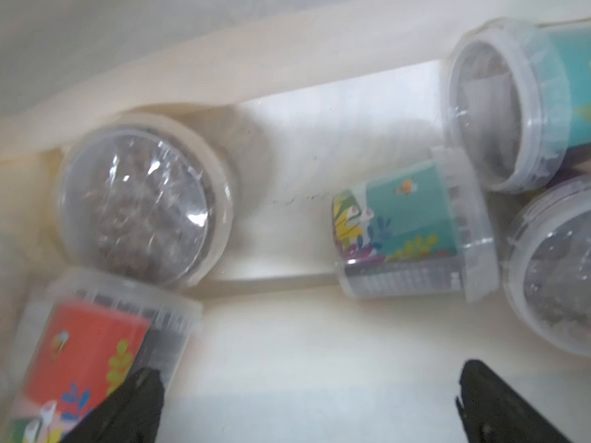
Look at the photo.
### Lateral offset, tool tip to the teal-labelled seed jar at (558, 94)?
It comes to 0.099 m to the right.

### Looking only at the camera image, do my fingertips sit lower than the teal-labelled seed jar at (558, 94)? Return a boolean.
True.

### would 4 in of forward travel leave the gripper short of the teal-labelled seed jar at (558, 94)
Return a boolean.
False

